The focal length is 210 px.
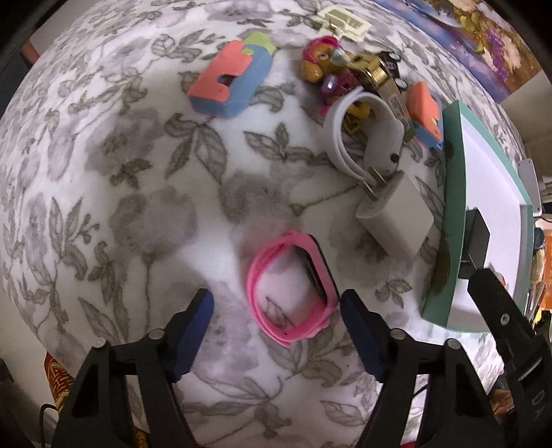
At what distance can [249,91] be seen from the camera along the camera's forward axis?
0.374ft

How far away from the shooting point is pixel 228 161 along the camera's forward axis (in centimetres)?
12.5

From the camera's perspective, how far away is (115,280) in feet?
0.368

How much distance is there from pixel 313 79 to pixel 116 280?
0.199 metres

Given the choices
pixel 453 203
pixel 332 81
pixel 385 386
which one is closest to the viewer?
pixel 385 386

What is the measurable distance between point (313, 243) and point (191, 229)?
72 mm

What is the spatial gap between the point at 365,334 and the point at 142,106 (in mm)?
206

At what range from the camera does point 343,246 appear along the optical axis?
0.132m

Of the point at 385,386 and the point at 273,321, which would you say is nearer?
the point at 385,386

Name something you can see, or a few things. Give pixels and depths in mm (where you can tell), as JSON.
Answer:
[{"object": "tray", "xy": [449, 214], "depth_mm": 136}, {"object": "white band", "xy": [345, 138]}, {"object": "white charger", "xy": [393, 217], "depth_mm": 105}, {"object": "pink smartwatch", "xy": [293, 289], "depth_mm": 127}]

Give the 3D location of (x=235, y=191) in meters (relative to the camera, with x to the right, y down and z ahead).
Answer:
(-0.024, -0.028, 0.125)

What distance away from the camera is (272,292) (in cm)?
12.5

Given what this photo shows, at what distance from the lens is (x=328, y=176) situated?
0.132m

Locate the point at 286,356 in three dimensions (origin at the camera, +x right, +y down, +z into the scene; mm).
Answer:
(8, 79, 124)

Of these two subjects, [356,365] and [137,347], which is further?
[356,365]

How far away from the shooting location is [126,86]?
0.115 metres

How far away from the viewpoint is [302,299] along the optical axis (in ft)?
0.418

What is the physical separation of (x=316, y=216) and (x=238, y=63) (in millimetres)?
121
